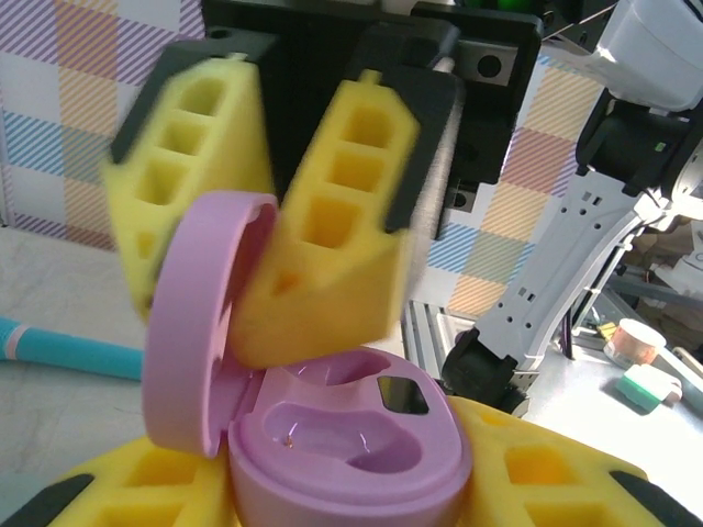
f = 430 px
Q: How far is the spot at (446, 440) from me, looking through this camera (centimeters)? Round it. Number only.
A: 8
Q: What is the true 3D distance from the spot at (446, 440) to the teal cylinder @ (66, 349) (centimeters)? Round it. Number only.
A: 50
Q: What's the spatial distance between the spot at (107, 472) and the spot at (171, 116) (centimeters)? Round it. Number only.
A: 7
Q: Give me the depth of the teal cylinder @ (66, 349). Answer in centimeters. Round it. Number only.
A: 45
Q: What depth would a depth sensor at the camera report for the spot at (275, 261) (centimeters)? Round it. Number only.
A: 8
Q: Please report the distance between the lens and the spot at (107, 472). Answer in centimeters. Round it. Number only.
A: 7
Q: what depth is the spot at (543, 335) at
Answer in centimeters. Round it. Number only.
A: 41
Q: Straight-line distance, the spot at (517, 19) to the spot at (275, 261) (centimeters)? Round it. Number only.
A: 9
